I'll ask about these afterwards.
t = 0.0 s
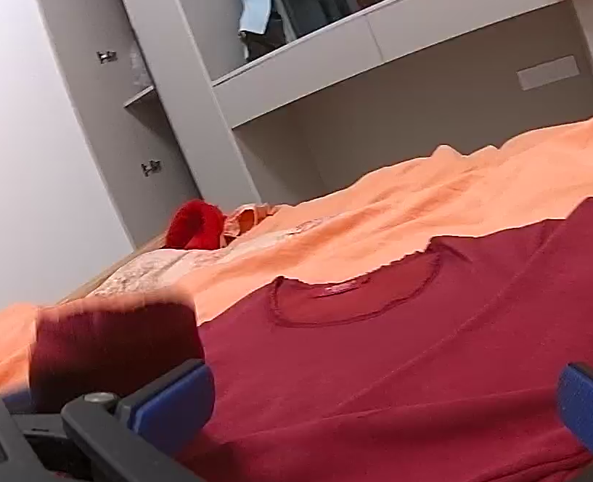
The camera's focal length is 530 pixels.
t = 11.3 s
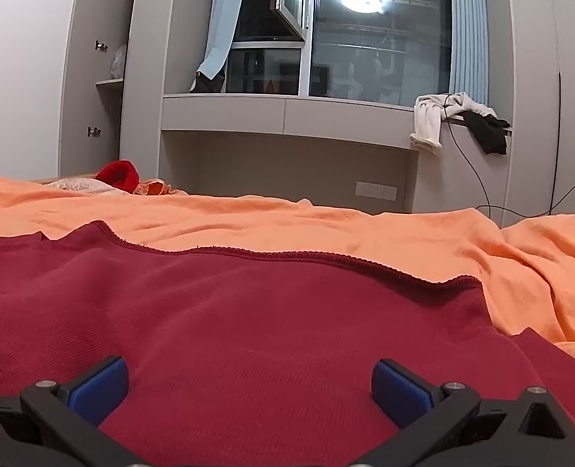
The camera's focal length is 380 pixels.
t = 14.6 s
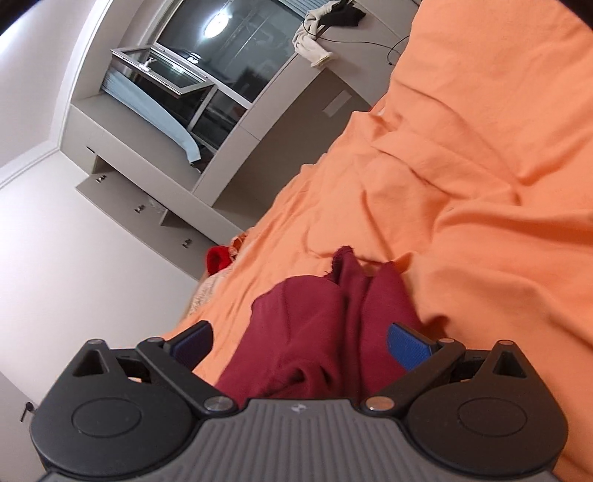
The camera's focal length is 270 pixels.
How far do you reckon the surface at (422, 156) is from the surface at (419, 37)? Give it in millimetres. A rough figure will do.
221 mm
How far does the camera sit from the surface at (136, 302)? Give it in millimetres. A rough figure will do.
1770 mm
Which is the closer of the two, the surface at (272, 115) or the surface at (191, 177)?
The surface at (272, 115)
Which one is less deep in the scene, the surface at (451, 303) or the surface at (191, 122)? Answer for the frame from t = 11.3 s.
The surface at (451, 303)
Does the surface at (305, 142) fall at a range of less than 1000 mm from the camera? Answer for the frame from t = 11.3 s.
Nope
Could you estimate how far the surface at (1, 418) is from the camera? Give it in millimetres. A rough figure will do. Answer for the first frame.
78 mm
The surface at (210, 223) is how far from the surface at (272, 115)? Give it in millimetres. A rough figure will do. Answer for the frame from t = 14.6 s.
982 mm
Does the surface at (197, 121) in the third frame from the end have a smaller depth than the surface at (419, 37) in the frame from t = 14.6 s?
Nope
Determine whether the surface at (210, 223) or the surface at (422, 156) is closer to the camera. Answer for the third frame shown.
The surface at (422, 156)
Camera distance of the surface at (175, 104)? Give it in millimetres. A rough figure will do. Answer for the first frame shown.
2119 mm
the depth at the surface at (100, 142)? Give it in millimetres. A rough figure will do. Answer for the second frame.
2142 mm
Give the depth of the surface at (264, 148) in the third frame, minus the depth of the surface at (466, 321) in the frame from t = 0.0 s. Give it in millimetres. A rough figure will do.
1876 mm
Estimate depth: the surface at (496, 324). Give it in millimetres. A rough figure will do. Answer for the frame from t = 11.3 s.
271 mm
